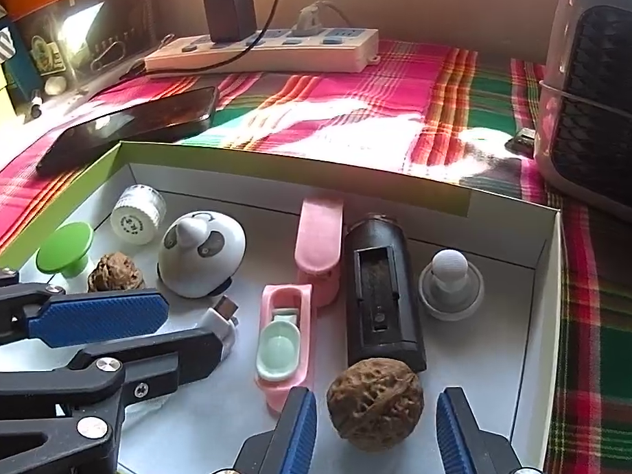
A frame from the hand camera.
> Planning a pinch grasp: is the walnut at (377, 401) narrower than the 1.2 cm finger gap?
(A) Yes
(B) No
B
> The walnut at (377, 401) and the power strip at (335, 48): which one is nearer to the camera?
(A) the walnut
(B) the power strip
A
